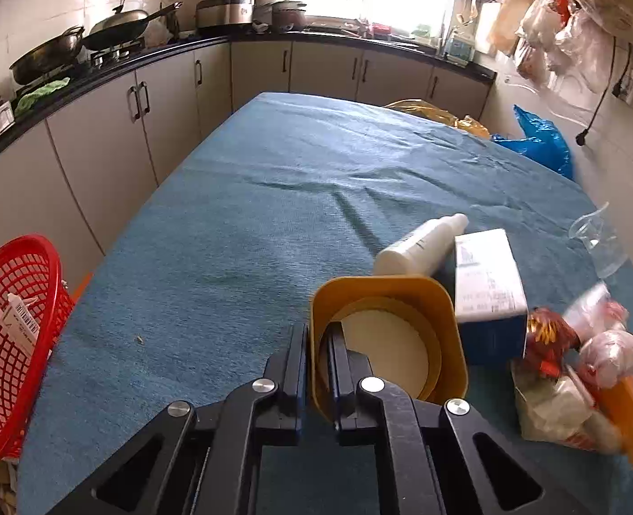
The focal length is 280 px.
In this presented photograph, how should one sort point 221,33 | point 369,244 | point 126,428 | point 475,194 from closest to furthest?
point 126,428
point 369,244
point 475,194
point 221,33

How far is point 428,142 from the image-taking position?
33.0 centimetres

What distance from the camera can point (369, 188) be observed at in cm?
22.9

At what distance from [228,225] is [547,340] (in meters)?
0.211

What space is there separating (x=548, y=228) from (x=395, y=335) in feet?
0.913

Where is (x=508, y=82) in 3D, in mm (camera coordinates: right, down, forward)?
(906, -826, 862)

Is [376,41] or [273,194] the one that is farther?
[376,41]

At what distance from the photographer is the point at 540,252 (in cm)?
20.7

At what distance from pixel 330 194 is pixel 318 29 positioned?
1842 millimetres

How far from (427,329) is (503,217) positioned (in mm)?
199

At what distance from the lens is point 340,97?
1.309 meters

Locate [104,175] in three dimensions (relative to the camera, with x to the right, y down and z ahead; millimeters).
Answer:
(-693, -270, 674)

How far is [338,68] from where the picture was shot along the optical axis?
3.903ft

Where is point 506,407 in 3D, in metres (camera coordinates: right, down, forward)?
(0.106, 0.084, 0.110)

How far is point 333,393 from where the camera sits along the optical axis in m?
0.076

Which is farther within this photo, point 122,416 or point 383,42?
point 383,42

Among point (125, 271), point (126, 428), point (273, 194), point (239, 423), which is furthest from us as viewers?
point (273, 194)

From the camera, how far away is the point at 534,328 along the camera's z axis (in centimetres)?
11.5

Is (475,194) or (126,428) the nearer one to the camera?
(126,428)

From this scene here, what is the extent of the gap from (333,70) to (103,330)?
1.505 meters

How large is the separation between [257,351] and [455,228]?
148mm

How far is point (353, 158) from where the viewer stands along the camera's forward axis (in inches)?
10.39

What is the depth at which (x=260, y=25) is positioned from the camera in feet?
4.246
